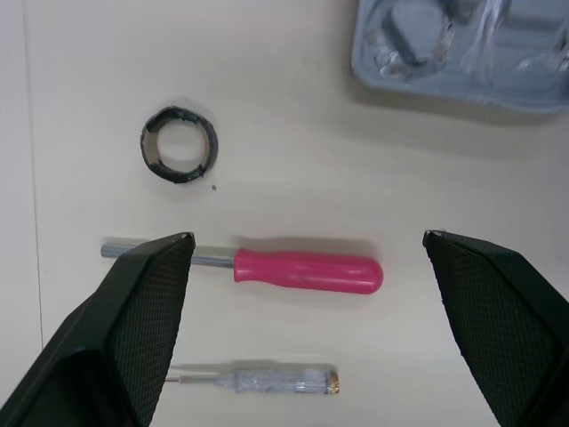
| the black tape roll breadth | 2.0 inches |
